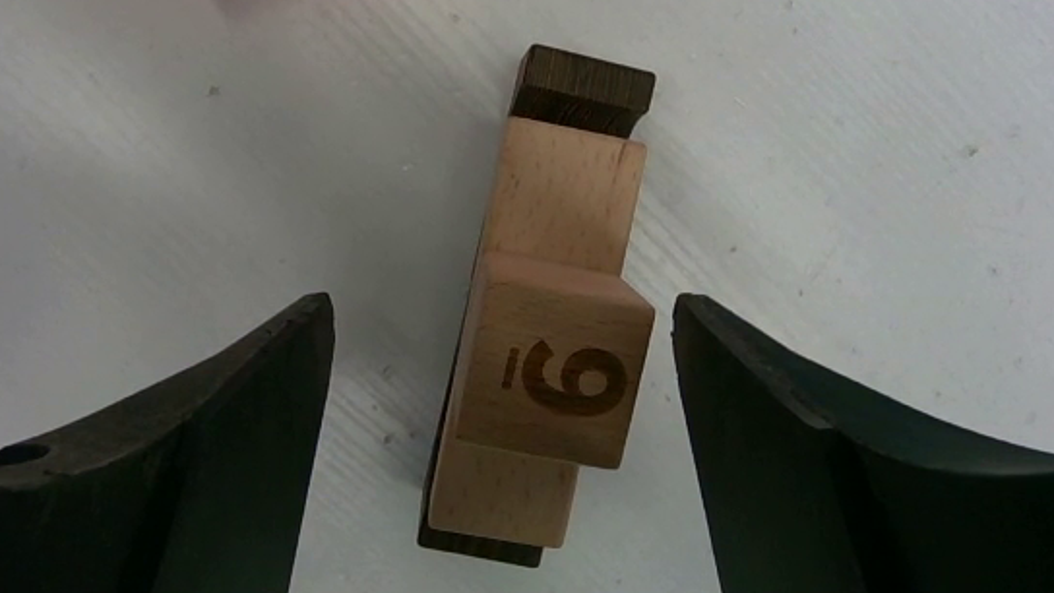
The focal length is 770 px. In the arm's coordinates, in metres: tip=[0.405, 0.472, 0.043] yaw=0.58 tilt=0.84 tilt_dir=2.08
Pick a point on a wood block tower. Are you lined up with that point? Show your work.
Wood block tower: at (549, 305)
Going straight down, the gripper lands at: (508, 291)
Error right in the image ≈ 0.006 m
Error up in the image ≈ 0.001 m
Image right, in the arm's axes = (cos(yaw), sin(yaw)) = (cos(0.58), sin(0.58)) = (0.836, 0.548)
Image up, in the arm's axes = (-sin(yaw), cos(yaw)) = (-0.548, 0.836)
Move = error right × image right + error up × image up = 0.006 × (0.836, 0.548) + 0.001 × (-0.548, 0.836) = (0.004, 0.004) m
Goal = tip + move = (0.405, 0.472) + (0.004, 0.004) = (0.409, 0.476) m
Distance to move = √(0.004² + 0.004²) = 0.006 m
Lined up (within 0.02 m)? 0.006 < 0.02, so yes
